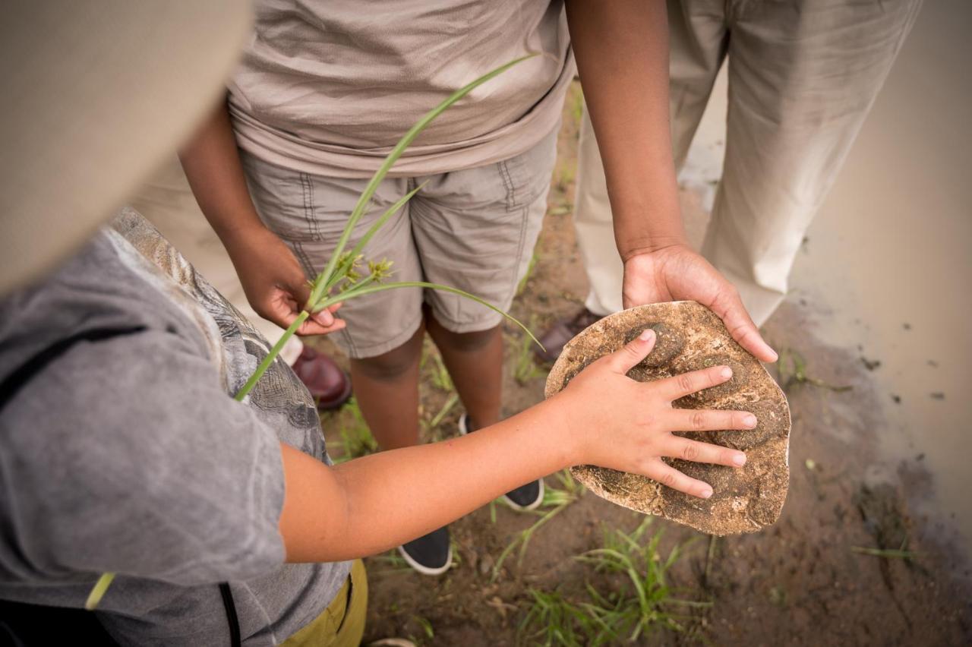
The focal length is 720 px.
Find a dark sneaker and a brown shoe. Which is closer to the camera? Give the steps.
Dark sneaker: at (521, 493), depth ~ 115.0 cm
Brown shoe: at (564, 334), depth ~ 137.3 cm
Compare the depths: 115.0 < 137.3
Answer: dark sneaker
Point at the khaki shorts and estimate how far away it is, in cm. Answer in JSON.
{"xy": [418, 238], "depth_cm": 85.0}
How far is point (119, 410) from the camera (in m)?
0.404
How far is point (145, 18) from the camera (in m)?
0.340
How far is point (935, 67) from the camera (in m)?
1.434
